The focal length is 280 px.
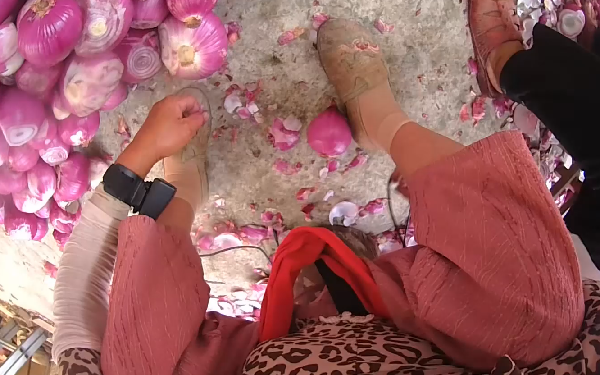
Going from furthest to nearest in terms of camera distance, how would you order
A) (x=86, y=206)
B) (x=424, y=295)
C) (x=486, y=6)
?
(x=486, y=6) → (x=86, y=206) → (x=424, y=295)

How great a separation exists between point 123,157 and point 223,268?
19.01 inches

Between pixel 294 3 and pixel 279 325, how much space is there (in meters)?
0.435

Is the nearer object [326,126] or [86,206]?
[86,206]

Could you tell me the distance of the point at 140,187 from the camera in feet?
0.964

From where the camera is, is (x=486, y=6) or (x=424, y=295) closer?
(x=424, y=295)

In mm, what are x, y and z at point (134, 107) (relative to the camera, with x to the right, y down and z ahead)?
(-287, -135, 403)

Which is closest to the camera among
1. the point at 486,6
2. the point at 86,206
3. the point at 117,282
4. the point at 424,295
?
the point at 424,295

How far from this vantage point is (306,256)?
0.354 meters

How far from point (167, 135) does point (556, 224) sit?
37.8cm

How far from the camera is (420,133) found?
303 millimetres

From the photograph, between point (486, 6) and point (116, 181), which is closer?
point (116, 181)

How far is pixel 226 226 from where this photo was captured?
587mm

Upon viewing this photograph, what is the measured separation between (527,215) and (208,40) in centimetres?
37.7

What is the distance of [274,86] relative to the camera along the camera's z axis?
42.0 centimetres

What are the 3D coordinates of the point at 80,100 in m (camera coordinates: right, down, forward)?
(-0.269, -0.104, 0.246)

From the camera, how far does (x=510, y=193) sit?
163mm

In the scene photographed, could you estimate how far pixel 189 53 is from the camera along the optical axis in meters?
0.301

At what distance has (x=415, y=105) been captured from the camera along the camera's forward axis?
18.32 inches

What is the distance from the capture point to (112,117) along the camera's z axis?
1.326ft

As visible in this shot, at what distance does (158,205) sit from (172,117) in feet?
0.357

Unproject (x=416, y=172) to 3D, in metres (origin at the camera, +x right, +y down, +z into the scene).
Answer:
(0.120, -0.015, 0.266)

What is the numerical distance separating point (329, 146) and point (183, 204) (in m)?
0.242
